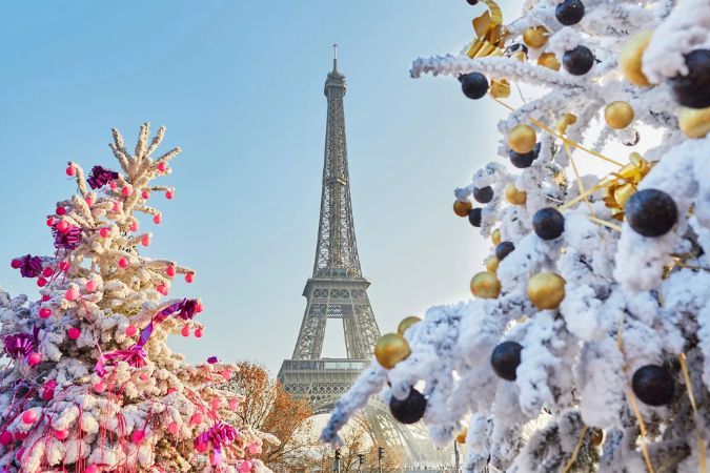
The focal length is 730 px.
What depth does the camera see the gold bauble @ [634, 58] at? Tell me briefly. It's roughly 98.0 centimetres from the lens.
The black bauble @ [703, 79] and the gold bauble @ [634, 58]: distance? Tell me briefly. roughly 10.3 centimetres
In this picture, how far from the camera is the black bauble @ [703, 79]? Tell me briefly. I'd estimate 90.9 centimetres.
